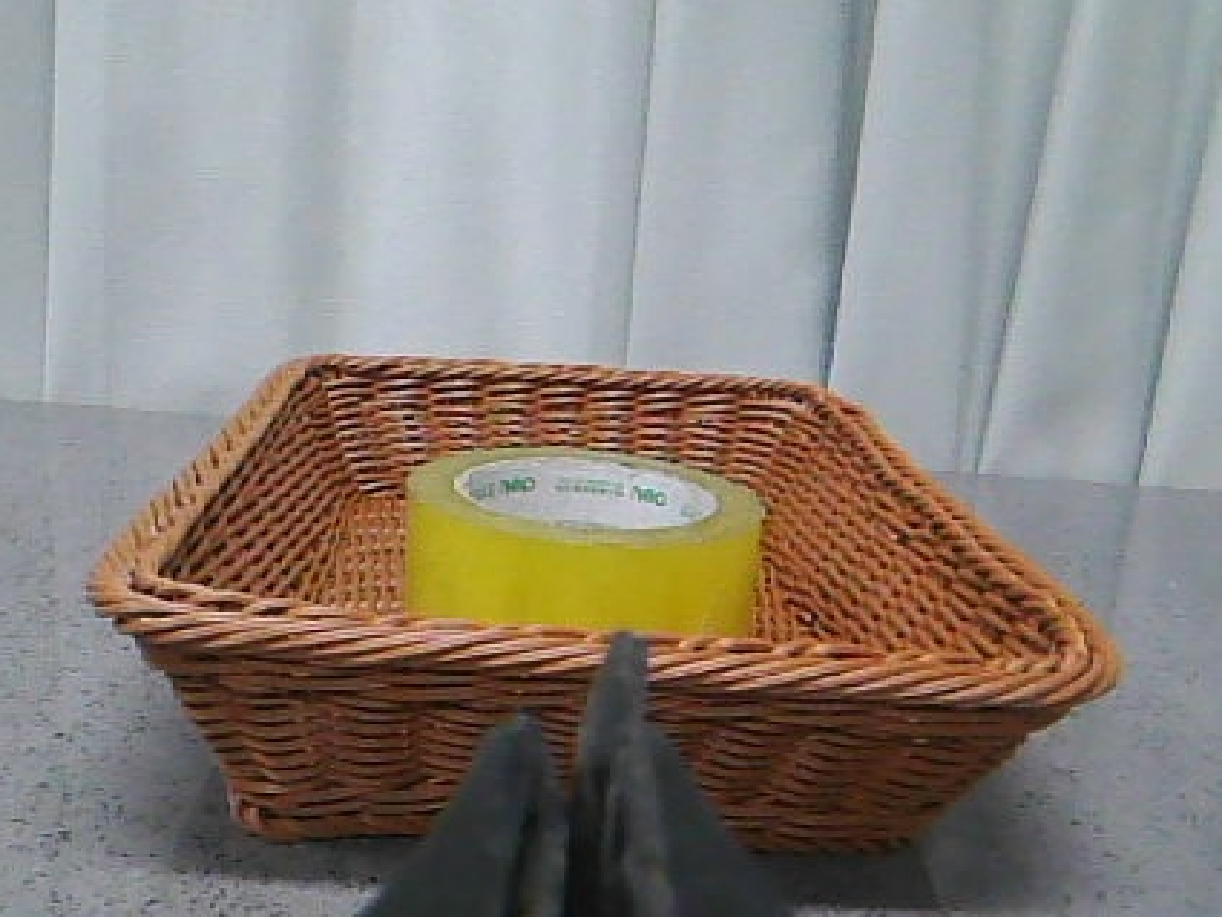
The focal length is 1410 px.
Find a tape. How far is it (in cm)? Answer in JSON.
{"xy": [524, 536], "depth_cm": 38.5}
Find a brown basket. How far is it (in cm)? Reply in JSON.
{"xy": [340, 679], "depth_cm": 30.7}
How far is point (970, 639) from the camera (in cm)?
39.3
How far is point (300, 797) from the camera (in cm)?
33.7
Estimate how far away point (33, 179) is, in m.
0.747
